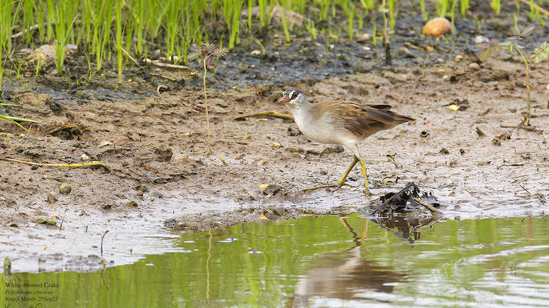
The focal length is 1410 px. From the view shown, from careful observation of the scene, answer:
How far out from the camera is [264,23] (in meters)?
16.8

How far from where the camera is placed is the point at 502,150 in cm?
1295

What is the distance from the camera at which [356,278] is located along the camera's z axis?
291 inches

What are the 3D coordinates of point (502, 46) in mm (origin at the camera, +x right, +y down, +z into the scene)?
(2266, -1064, 13957)

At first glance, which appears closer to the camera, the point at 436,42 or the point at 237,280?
the point at 237,280

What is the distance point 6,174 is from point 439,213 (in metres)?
3.15

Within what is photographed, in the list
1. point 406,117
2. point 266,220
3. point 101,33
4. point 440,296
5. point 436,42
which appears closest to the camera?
point 440,296

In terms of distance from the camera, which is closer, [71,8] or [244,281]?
[244,281]

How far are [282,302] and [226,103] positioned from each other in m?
7.89

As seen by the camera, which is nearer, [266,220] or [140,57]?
[266,220]

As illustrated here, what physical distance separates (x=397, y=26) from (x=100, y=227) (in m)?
9.60

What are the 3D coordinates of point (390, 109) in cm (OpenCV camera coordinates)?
(111, -42, 1350)

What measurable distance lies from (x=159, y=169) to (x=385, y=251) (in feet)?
10.9

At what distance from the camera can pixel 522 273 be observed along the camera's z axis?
24.4 ft

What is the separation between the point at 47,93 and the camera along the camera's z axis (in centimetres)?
1334

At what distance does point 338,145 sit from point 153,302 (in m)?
7.14

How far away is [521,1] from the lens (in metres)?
19.8

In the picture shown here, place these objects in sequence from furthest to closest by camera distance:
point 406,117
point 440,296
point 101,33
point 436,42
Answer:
1. point 436,42
2. point 101,33
3. point 406,117
4. point 440,296

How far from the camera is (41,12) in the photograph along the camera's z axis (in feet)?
49.1

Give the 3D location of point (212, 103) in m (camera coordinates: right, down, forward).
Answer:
(-0.63, -0.51, 14.33)

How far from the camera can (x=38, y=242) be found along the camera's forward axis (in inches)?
334

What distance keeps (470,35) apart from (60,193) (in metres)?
9.31

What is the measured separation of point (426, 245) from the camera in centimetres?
862
